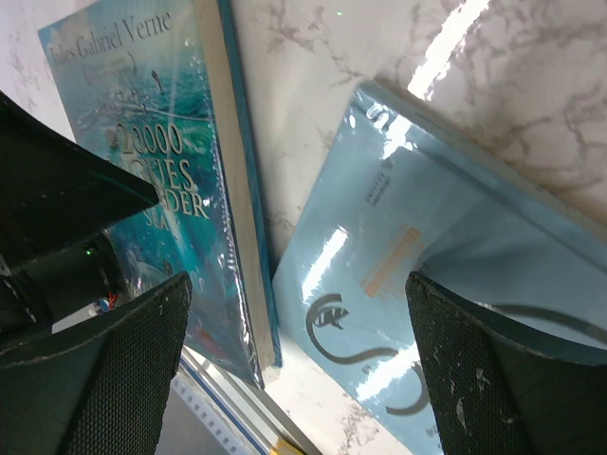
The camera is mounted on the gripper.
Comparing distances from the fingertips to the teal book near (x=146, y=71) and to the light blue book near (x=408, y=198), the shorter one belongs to the light blue book.
